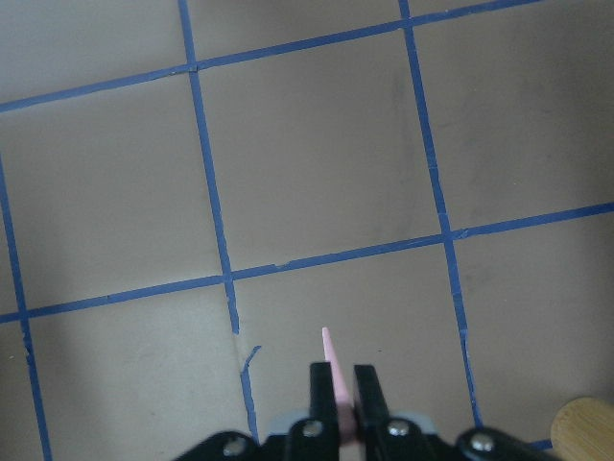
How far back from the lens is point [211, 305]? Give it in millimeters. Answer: Roughly 496 mm.
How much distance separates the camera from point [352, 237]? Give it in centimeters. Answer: I'd say 48.9 cm.
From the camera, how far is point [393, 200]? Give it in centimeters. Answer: Somewhere near 48.7 cm.
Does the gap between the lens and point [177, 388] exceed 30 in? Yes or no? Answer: no
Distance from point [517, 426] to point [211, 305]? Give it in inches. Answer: It comes to 14.1 in.
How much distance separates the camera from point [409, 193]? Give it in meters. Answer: Looks like 0.486 m.
